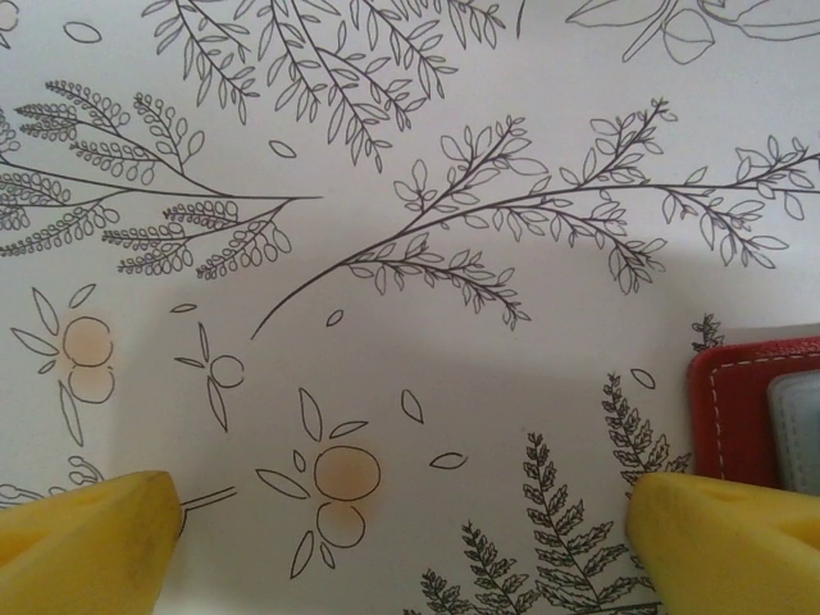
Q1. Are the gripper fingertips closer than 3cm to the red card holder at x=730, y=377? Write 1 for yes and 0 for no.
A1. 0

